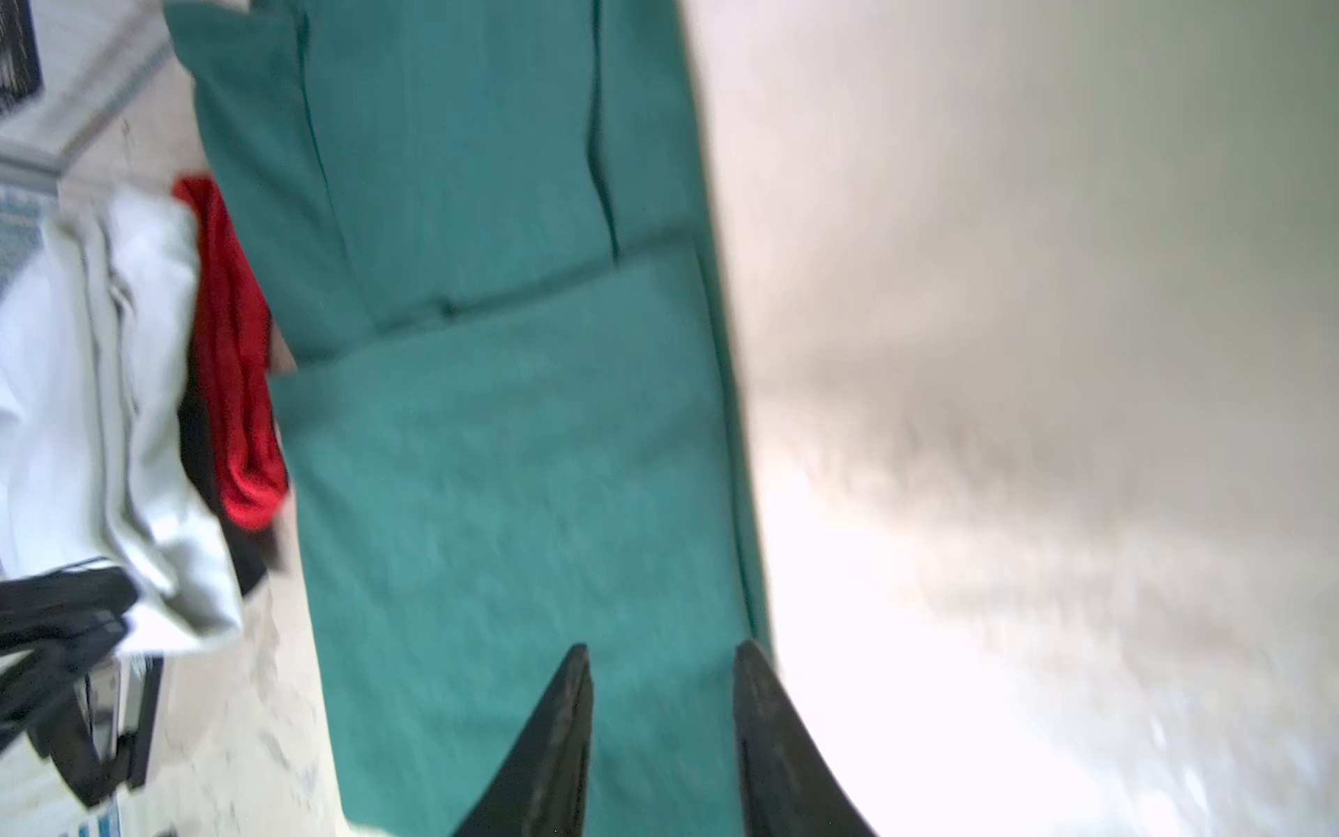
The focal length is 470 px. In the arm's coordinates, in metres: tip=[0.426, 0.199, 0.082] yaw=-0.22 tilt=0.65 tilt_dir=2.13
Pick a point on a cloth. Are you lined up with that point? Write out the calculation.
Cloth: pixel (476, 222)
Where the gripper would land if lowered straight down: (752, 576)
Error right in the picture ≈ -0.108 m
Error up in the picture ≈ 0.121 m
Picture right, in the arm's axes = (cos(yaw), sin(yaw)) = (cos(-0.22), sin(-0.22)) = (0.976, -0.218)
Picture up, in the arm's axes = (-sin(yaw), cos(yaw)) = (0.218, 0.976)
Move = error right * picture right + error up * picture up = -0.108 * (0.976, -0.218) + 0.121 * (0.218, 0.976) = (-0.079, 0.142) m
New position = tip + move = (0.426, 0.199) + (-0.079, 0.142) = (0.347, 0.341) m
Distance to move = sqrt((-0.079)^2 + 0.142^2) = 0.162 m
Lined up (within 0.02 m)? 0.162 >= 0.02, so no
